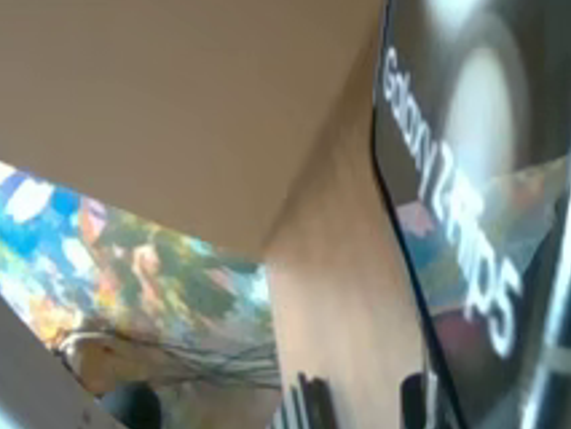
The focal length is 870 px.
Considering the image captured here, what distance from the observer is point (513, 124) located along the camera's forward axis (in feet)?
0.195

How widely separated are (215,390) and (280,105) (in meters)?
1.873

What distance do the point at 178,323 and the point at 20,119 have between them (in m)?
1.891

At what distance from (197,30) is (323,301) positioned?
0.321 m

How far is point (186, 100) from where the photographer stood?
954 mm

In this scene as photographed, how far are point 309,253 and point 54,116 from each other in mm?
306

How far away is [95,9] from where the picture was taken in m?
0.898

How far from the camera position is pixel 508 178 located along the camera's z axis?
60mm

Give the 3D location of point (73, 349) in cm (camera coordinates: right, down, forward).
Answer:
(-60.6, 39.8, 274.9)

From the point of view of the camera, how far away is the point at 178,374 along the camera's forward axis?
2752mm

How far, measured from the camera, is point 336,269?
778 mm

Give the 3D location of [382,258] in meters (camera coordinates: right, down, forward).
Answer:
(0.077, 0.035, 0.683)

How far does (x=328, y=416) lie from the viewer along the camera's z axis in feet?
2.208

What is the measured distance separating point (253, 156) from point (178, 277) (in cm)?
175.5

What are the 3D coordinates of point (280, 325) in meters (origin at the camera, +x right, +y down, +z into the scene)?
(-0.001, 0.109, 0.877)

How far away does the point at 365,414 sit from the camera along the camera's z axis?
608 millimetres

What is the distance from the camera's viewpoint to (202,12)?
905 millimetres

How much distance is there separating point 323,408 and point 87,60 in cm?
45.1
